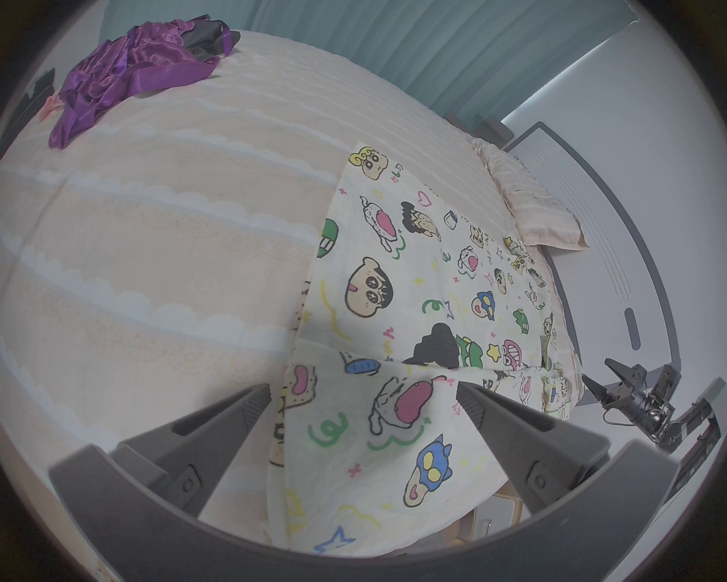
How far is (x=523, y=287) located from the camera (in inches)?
12.58

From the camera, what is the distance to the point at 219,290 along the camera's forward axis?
0.097 metres

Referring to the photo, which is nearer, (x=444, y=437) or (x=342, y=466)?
(x=342, y=466)

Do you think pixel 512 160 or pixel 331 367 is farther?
pixel 512 160

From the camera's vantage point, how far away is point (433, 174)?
12.16 inches

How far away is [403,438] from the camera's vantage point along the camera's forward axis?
0.099m

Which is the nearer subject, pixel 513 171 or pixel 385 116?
pixel 385 116

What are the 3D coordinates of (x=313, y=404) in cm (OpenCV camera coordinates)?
(-2.3, 5.4, 8.5)

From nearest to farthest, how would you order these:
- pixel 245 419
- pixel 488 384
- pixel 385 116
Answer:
pixel 245 419, pixel 488 384, pixel 385 116

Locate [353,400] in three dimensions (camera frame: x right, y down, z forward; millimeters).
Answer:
(-5, 58, 96)

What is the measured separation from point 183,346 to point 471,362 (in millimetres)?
222

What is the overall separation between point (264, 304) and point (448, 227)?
23.9 cm

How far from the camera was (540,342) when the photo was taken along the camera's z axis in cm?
29.0

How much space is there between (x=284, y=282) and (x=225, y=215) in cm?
6.5

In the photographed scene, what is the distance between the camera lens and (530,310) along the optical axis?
29.3cm

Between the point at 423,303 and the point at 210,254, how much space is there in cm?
16.1

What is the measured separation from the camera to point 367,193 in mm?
184

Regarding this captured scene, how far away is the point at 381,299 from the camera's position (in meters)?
0.145

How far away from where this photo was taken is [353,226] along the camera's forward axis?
0.519 ft

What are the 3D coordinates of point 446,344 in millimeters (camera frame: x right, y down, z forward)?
(67, 42, 146)

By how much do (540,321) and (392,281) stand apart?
0.413 meters

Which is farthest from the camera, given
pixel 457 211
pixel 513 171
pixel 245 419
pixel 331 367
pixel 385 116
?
pixel 513 171

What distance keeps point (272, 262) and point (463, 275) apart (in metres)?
0.206
